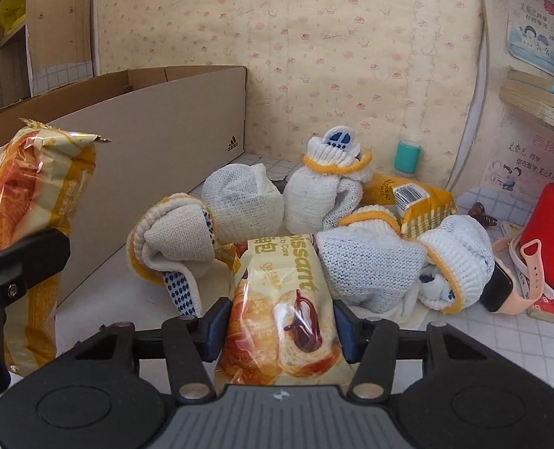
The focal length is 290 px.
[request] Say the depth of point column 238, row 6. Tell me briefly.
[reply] Roughly 28.4 centimetres from the viewpoint.
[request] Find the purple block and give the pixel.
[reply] I don't see the purple block anywhere in the frame.
